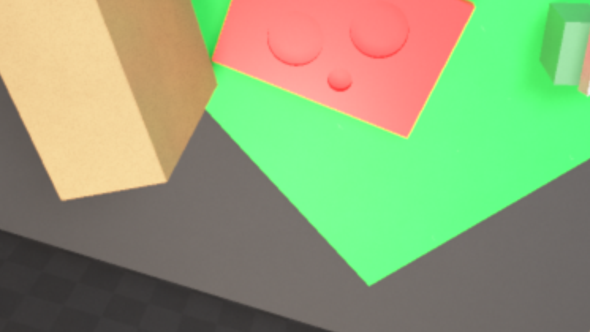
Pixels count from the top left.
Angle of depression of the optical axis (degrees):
61
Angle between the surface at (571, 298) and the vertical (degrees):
90
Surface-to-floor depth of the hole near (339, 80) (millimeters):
8
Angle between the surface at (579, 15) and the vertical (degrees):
1
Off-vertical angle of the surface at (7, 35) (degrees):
90
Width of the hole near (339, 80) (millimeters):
24
